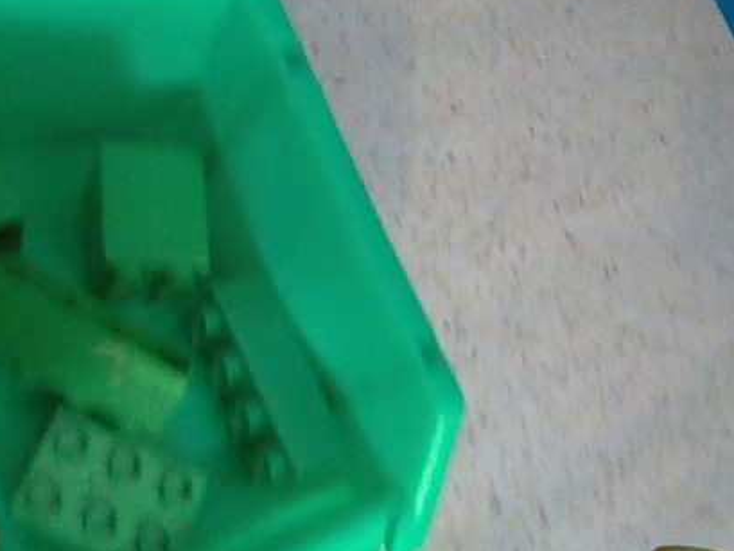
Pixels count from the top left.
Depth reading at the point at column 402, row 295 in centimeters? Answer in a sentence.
The point at column 402, row 295 is at a depth of 19 cm.
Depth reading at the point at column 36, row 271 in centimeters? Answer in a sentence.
The point at column 36, row 271 is at a depth of 19 cm.
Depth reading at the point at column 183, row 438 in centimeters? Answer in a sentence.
The point at column 183, row 438 is at a depth of 22 cm.
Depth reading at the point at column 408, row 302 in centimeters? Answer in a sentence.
The point at column 408, row 302 is at a depth of 19 cm.
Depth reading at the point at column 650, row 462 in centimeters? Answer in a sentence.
The point at column 650, row 462 is at a depth of 32 cm.
